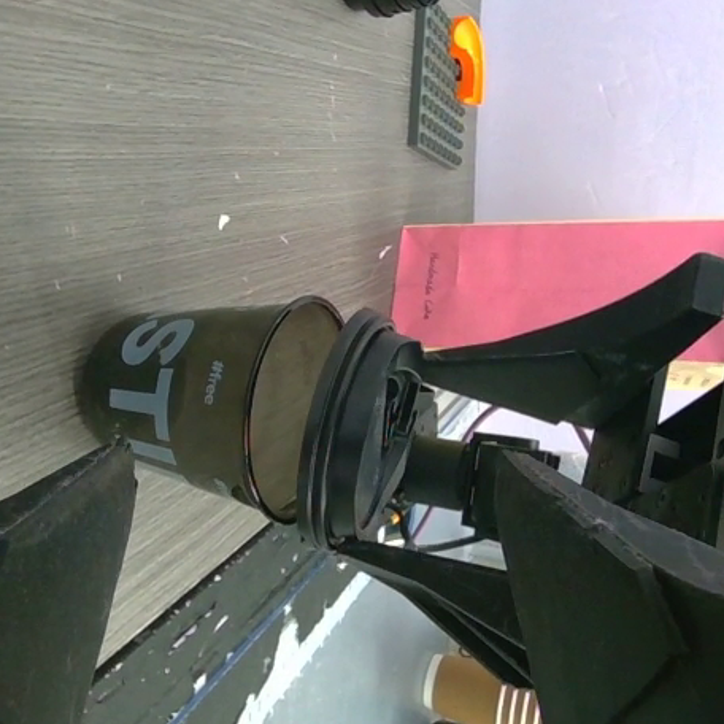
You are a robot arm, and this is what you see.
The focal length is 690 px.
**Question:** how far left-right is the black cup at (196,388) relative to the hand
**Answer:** 4.2 centimetres left

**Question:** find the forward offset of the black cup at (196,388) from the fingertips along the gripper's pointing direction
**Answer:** 6.8 centimetres

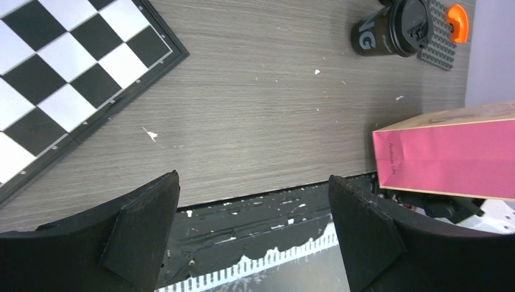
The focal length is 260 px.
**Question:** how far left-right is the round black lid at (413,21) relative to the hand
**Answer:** 23.7 centimetres right

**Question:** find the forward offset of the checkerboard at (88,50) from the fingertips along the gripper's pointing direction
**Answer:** 16.7 centimetres

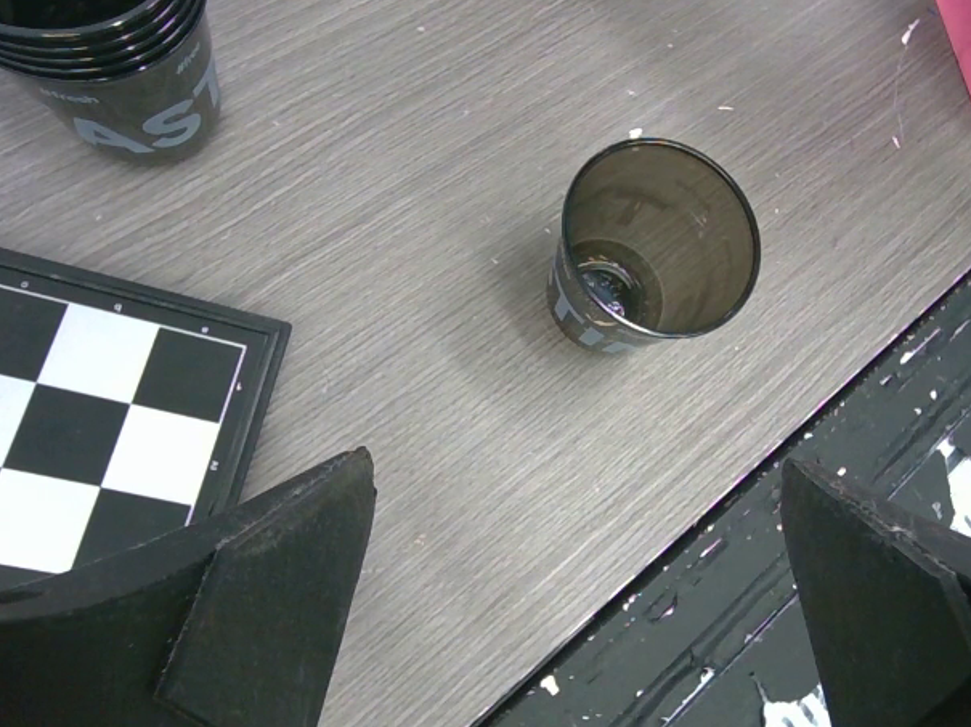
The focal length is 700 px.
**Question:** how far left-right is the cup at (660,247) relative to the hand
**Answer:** 4.0 centimetres right

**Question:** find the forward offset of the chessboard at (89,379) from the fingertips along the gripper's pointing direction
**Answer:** 10.2 centimetres

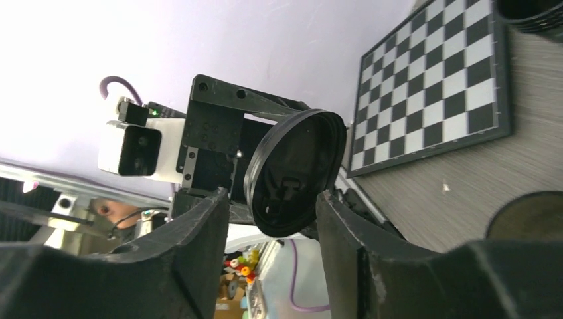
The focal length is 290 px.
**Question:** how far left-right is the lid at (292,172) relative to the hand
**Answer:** 1.2 centimetres right

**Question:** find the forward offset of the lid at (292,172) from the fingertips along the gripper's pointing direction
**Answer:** 3.3 centimetres

